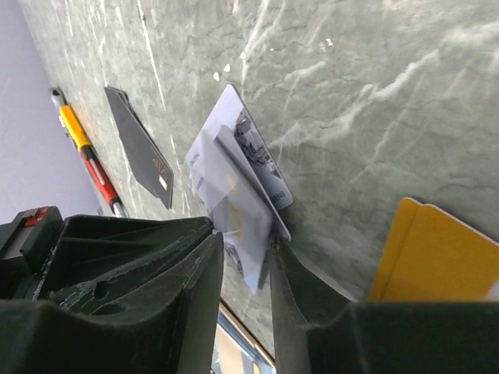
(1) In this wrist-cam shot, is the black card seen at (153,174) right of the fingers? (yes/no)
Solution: No
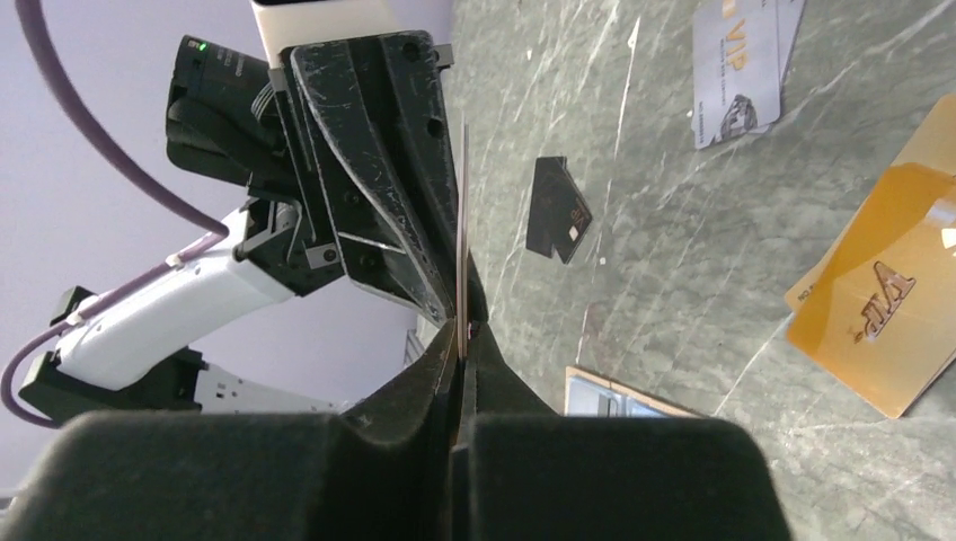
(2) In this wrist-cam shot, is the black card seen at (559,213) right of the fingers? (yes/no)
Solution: Yes
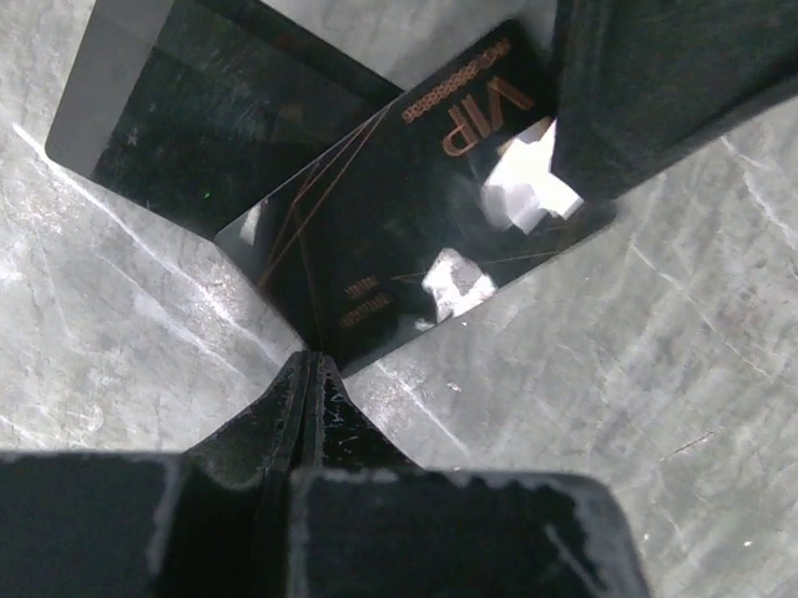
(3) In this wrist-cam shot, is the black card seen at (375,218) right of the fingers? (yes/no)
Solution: Yes
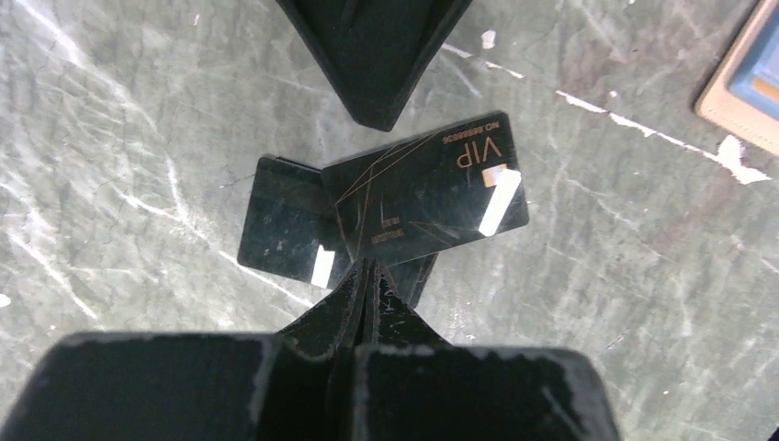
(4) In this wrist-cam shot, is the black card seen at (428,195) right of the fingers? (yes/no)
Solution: Yes
